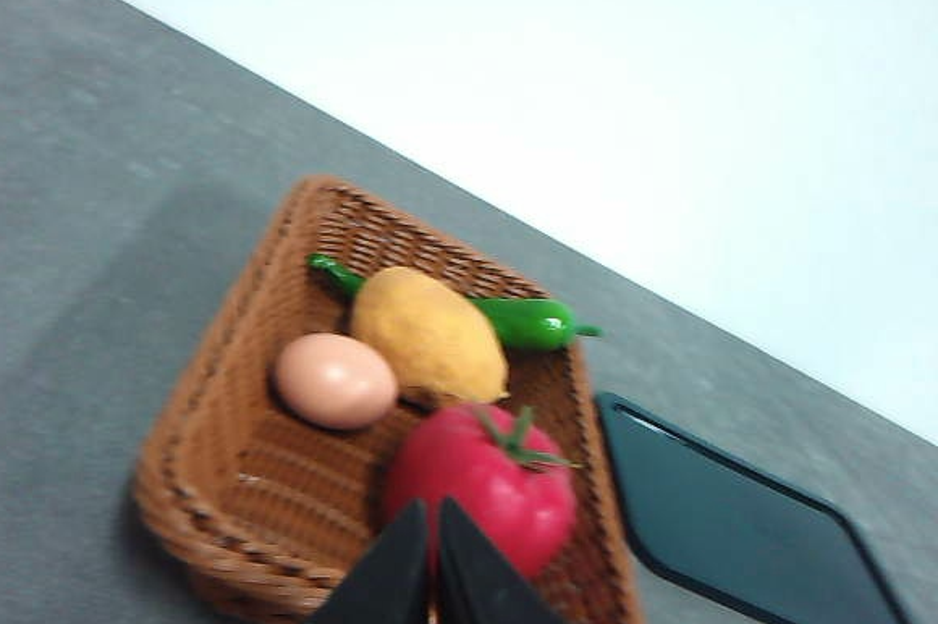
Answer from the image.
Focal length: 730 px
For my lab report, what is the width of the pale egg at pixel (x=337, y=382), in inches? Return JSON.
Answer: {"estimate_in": 2.4}
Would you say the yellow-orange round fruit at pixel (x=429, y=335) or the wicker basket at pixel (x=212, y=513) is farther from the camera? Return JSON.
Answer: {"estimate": "yellow-orange round fruit"}
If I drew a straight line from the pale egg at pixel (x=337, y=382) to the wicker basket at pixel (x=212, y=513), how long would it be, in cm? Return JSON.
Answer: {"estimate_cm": 12.0}
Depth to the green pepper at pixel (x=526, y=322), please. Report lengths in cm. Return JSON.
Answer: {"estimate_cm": 43.2}
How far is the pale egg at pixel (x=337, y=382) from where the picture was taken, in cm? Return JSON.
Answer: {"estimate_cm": 33.1}
